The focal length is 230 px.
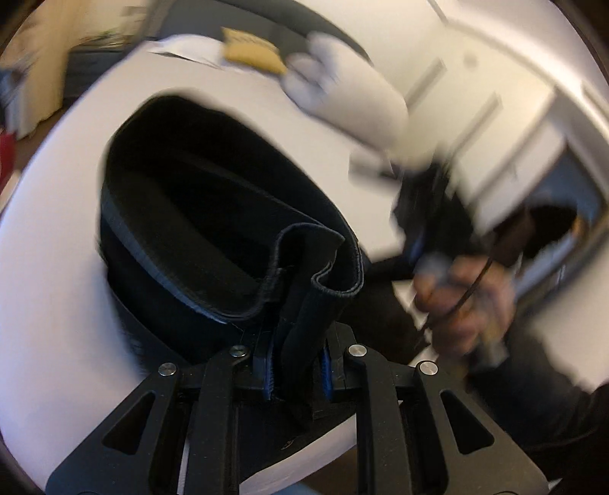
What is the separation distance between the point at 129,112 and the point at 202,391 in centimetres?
60.3

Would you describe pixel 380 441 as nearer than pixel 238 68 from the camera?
Yes

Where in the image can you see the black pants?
(212,235)

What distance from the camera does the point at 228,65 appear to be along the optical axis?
912 millimetres

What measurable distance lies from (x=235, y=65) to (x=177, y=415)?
1.37m

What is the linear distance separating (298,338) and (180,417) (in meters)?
0.05

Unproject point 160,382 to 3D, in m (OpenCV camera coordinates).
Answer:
(-0.042, 0.040, 0.052)

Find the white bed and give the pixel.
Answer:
[57, 266]

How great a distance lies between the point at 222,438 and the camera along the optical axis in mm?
38

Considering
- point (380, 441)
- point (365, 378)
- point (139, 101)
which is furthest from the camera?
point (139, 101)

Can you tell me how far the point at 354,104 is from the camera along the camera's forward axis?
816 millimetres

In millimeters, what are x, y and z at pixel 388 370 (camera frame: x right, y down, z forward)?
(27, 38, 62)

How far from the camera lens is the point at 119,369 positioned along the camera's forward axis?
0.548 feet

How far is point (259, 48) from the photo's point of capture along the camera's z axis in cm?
93.7

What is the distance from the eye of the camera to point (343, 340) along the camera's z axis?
0.08 meters

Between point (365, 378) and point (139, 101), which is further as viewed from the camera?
point (139, 101)

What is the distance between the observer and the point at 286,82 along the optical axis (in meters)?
1.08

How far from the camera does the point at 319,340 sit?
74mm

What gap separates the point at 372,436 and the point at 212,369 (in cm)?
4.9
